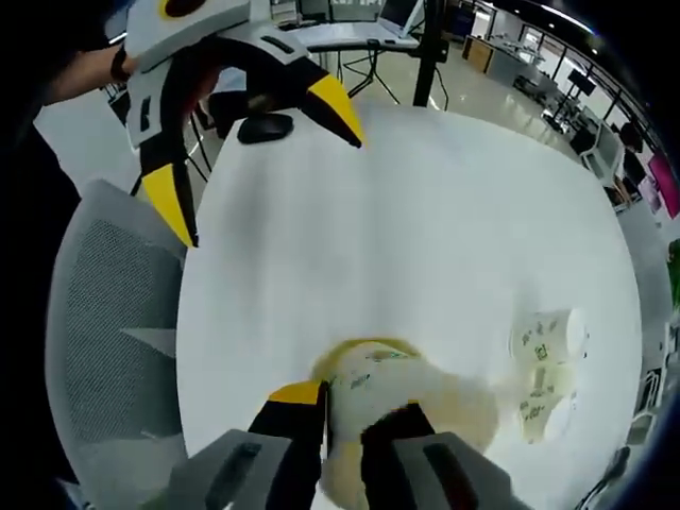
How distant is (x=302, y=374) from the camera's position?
19.4 cm

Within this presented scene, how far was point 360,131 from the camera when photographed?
112 millimetres

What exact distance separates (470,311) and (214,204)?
34.7 centimetres

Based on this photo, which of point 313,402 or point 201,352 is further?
point 201,352

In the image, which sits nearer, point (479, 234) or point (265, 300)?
point (265, 300)

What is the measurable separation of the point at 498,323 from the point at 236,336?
0.288m

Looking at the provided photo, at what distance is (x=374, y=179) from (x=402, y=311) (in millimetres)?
169

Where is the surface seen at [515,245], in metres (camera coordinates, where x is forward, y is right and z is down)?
(0.235, 0.238, -0.037)

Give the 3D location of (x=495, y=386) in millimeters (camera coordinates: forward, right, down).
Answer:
(181, 172, 126)

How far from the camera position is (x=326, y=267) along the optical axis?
0.228 m

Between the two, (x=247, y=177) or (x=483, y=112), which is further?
(x=483, y=112)

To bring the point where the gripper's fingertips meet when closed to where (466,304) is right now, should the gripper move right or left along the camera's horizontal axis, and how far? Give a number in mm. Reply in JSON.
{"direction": "right", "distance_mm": 124}

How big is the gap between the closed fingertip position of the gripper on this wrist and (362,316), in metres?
0.085

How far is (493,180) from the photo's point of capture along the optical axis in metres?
0.272

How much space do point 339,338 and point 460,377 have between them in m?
0.134

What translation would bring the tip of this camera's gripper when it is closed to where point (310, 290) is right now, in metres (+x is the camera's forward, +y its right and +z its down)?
(0.093, -0.042, -0.038)

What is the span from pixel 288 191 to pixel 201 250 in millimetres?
133

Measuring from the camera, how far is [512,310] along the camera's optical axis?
0.207 meters

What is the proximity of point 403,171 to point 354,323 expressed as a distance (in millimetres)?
208

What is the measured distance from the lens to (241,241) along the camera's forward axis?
0.788ft

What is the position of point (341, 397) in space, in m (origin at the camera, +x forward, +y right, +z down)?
(0.085, 0.000, 0.054)

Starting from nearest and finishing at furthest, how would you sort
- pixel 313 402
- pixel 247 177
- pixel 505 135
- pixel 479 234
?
1. pixel 313 402
2. pixel 479 234
3. pixel 247 177
4. pixel 505 135

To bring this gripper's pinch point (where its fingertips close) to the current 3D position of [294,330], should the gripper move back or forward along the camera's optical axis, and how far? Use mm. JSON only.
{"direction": "forward", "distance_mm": 80}

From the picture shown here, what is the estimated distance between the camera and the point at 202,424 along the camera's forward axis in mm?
171

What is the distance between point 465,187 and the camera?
0.264 metres

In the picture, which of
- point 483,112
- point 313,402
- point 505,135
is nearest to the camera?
point 313,402

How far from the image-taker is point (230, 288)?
222 millimetres
